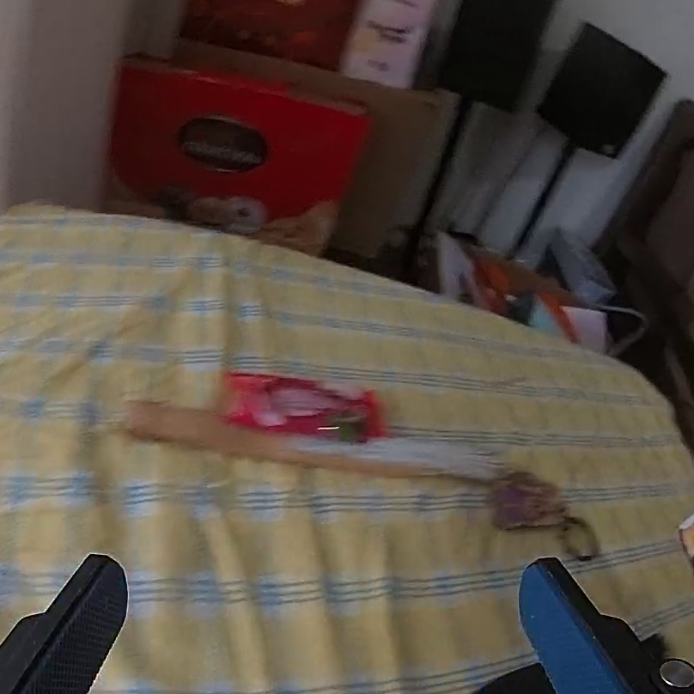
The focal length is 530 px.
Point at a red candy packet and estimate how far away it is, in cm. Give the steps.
Pixel: (300, 409)
Endpoints: (226, 399), (381, 414)
Size in pixels = sqrt((381 - 226)^2 + (414 - 399)^2) = 156 px
Actual size: about 8.5 cm
Depth = focal length * actual size / size in pixels = 530 * 8.5 / 156 = 28.9 cm
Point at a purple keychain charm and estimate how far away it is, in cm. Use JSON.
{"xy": [528, 506], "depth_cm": 27.5}
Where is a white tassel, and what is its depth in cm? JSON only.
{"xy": [423, 453], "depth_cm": 28.0}
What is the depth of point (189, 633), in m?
0.19
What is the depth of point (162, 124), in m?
0.55
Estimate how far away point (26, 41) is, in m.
0.29
